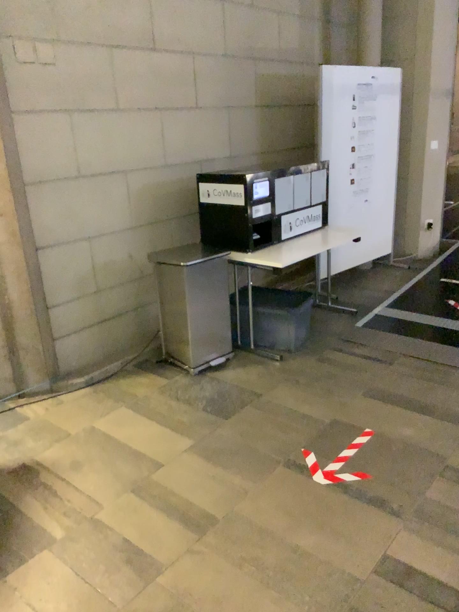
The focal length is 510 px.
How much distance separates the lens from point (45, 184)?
3113 mm

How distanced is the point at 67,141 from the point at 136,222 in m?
0.77

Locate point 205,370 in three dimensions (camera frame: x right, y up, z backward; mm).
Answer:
(-150, -468, -3365)

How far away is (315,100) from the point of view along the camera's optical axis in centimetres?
429

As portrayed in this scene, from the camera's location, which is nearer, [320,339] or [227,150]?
[320,339]

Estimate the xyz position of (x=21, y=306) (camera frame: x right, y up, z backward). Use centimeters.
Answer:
(-122, -4, -303)

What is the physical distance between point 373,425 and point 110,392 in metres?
1.58

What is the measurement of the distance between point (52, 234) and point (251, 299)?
1.41 m

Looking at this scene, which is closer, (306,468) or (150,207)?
(306,468)

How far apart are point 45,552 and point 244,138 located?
3593 mm

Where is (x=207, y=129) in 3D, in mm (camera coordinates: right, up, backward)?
(-166, 1380, -4152)

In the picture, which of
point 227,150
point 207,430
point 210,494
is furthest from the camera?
point 227,150

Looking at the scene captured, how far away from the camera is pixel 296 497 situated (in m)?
2.20

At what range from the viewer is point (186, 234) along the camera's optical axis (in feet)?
13.4

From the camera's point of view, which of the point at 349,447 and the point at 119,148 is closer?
the point at 349,447

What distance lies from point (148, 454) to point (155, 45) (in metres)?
2.75

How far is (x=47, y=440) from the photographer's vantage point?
2.72m

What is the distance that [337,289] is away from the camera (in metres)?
4.81

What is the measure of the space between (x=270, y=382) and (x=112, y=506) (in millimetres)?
1302

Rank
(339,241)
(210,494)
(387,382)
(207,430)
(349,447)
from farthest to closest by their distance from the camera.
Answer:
1. (339,241)
2. (387,382)
3. (207,430)
4. (349,447)
5. (210,494)

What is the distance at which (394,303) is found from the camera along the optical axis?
4324mm

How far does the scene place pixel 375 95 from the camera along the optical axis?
4770 millimetres

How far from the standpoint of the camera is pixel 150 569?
1.88 m
